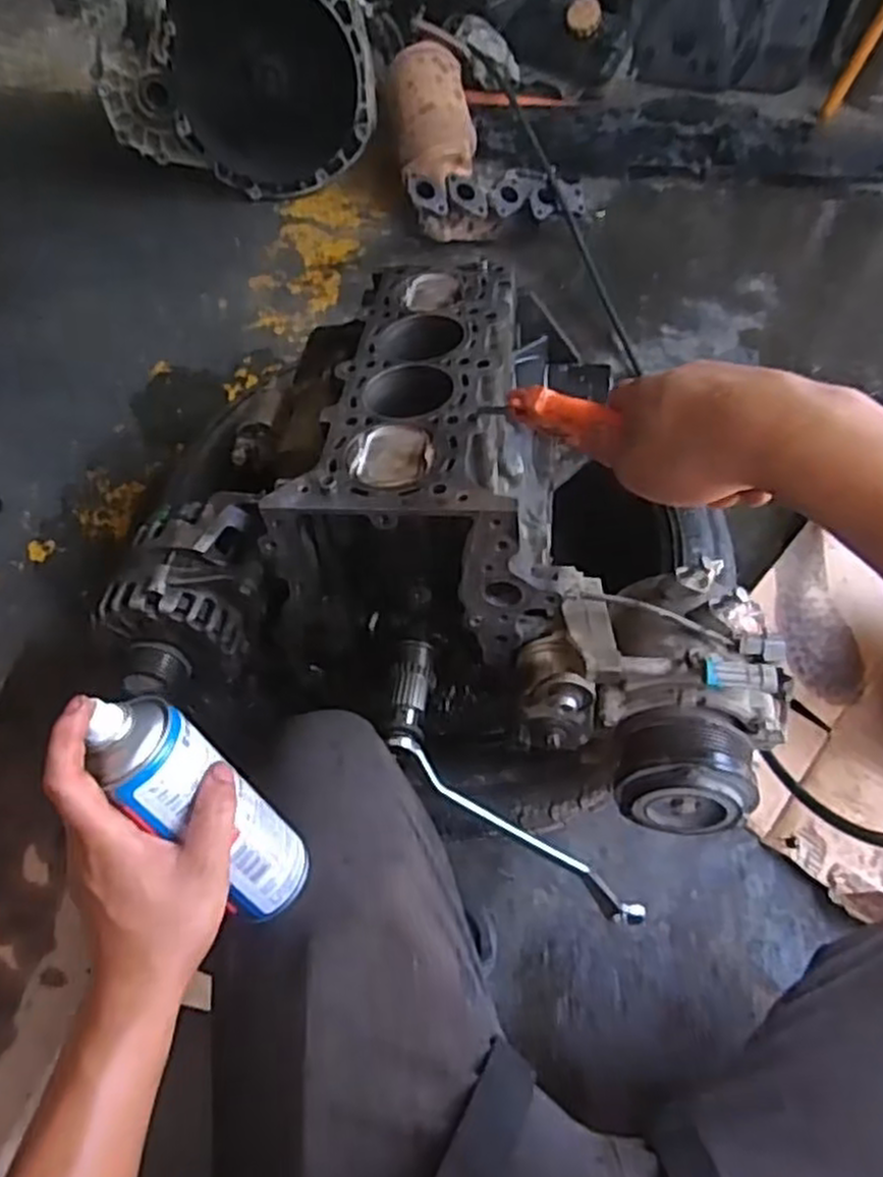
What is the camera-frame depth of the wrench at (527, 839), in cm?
65.4
